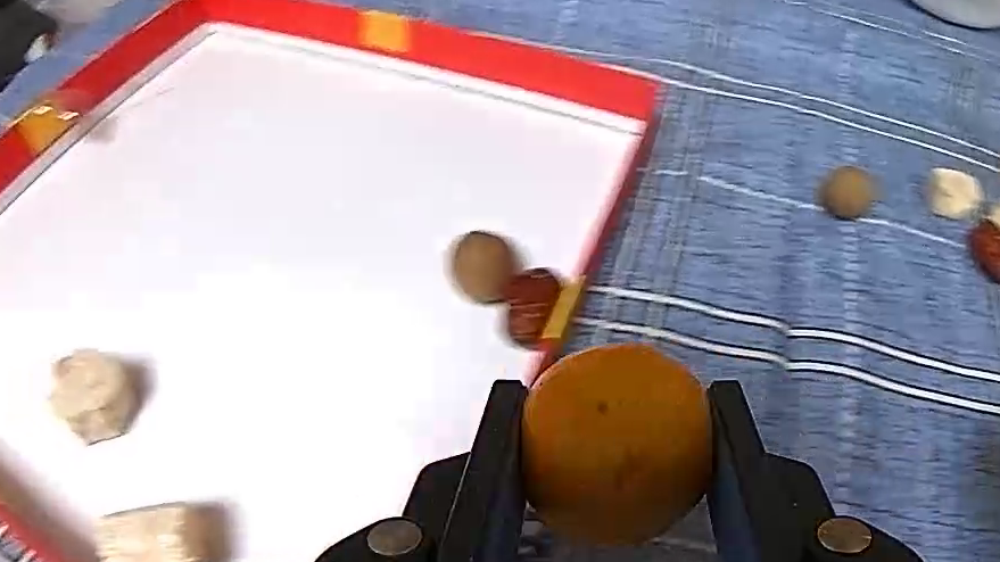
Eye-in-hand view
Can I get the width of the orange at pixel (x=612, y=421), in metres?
approx. 0.030 m
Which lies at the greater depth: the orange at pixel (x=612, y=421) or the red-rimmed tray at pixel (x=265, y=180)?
the red-rimmed tray
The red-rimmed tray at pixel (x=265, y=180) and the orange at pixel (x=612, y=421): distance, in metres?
approx. 0.213 m
